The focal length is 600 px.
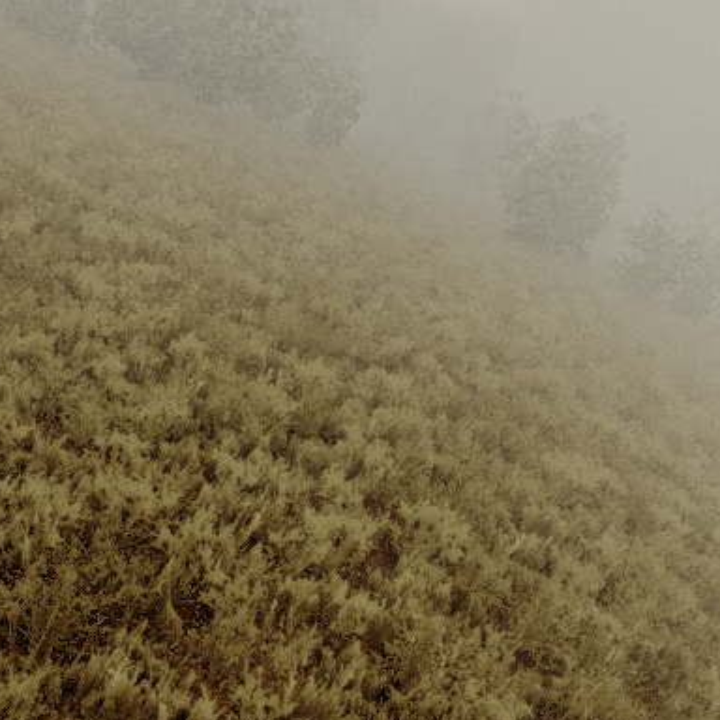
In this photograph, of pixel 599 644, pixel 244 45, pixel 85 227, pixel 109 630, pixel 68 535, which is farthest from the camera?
pixel 244 45

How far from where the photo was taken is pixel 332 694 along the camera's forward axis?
13.3 ft

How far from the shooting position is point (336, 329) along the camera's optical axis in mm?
9491

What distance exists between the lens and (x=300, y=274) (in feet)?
35.0

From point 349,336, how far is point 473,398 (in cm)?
202

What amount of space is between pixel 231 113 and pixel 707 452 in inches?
967

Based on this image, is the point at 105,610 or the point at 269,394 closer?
the point at 105,610

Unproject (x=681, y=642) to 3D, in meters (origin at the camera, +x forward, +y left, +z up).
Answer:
(5.62, -2.90, -2.49)

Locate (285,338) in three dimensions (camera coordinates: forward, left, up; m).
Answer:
(8.54, 1.02, 0.35)

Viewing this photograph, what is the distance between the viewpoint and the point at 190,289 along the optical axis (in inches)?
337

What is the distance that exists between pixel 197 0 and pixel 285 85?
548 centimetres

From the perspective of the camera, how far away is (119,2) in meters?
22.4

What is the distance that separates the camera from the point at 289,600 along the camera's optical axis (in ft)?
16.0

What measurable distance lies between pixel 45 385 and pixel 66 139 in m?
9.41

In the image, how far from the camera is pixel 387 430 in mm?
7451

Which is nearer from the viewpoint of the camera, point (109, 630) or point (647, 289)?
point (109, 630)

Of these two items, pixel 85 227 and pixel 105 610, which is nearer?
pixel 105 610

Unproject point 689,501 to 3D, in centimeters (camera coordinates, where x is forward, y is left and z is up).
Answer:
(837, -455, -190)

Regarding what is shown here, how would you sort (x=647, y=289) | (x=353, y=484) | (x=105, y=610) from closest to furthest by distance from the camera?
1. (x=105, y=610)
2. (x=353, y=484)
3. (x=647, y=289)

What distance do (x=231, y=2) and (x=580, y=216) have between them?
17493 millimetres

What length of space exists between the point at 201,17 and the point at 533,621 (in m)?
23.1

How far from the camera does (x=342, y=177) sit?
23.3 meters
